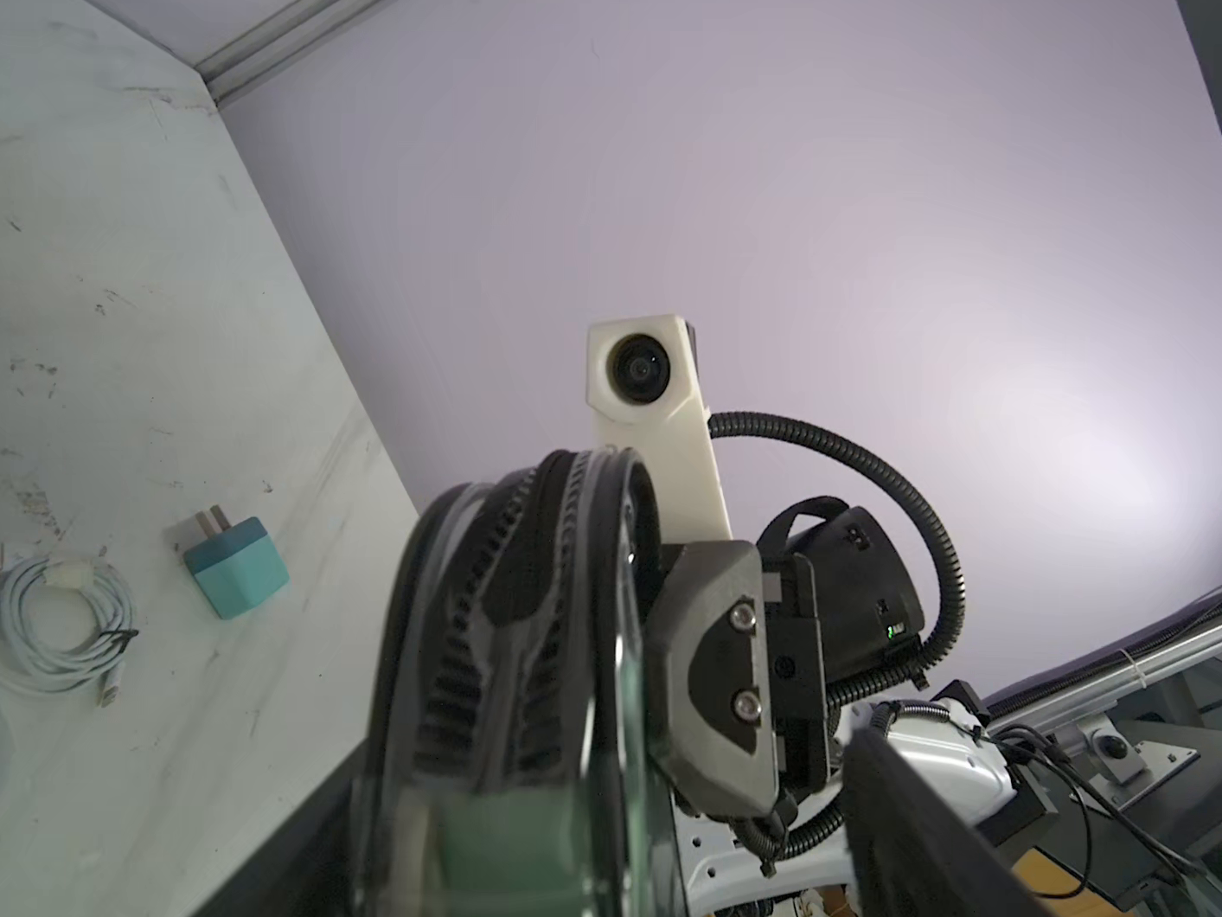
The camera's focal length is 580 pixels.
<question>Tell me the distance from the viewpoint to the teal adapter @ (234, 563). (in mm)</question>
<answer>347mm</answer>
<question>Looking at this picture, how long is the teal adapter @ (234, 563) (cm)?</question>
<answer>6.7cm</answer>
